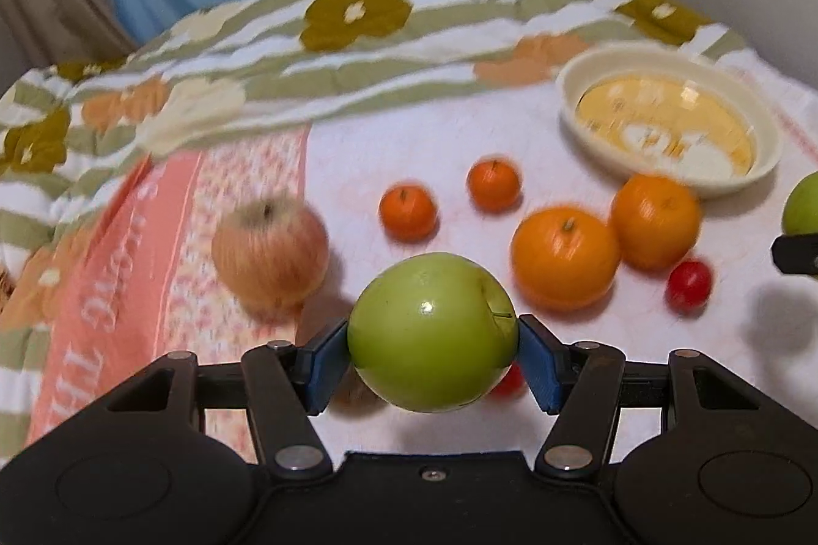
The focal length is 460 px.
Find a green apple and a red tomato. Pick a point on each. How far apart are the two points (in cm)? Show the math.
Green apple: pixel (433, 327), depth: about 12.1 cm
Red tomato: pixel (691, 280), depth: about 22.6 cm
Gap in the image plane: about 14.4 cm
Depth gap = 22.6 - 12.1 = 10.5 cm
Total distance = sqrt(gap in the image plane^2 + depth gap^2) = sqrt(14.4^2 + 10.5^2) = 17.8 cm
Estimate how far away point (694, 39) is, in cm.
74.7
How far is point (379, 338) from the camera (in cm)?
12.5
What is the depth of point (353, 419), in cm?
22.1
